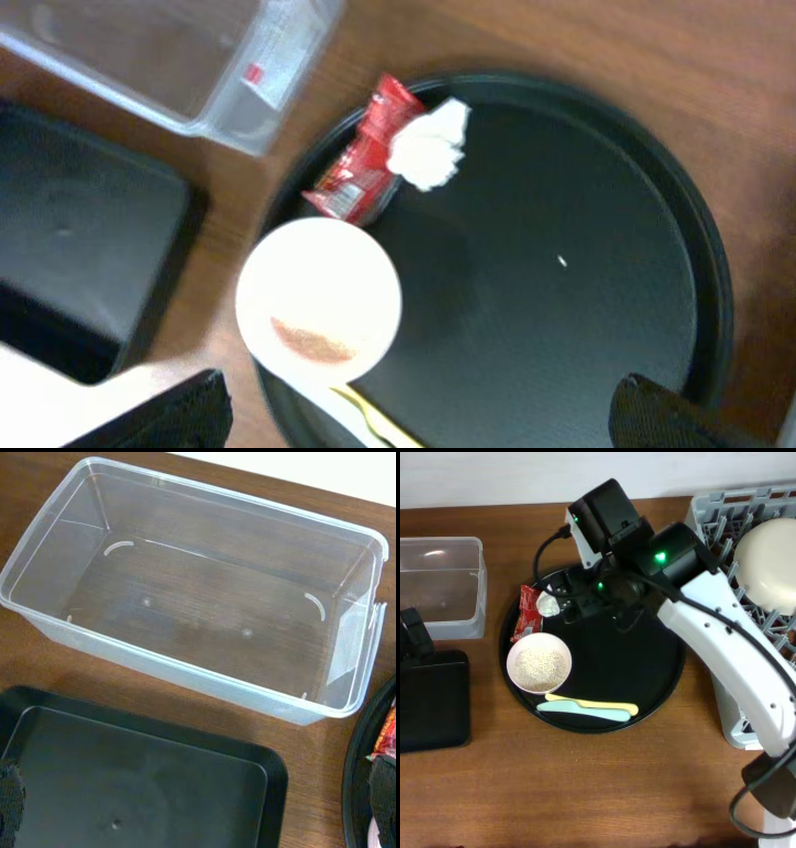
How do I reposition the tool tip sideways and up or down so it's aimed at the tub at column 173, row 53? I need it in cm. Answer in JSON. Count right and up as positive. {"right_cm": -23, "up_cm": 6}
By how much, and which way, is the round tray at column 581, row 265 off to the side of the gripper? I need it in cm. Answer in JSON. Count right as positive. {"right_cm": 12}
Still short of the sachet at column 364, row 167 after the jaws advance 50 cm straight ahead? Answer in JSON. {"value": false}
